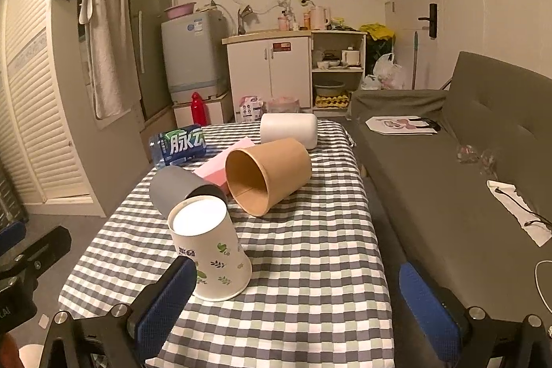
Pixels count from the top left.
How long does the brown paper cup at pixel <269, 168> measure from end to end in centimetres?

around 11 cm

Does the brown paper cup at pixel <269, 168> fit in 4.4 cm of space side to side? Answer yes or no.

no

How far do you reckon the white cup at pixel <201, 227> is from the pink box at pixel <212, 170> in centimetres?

around 16 cm

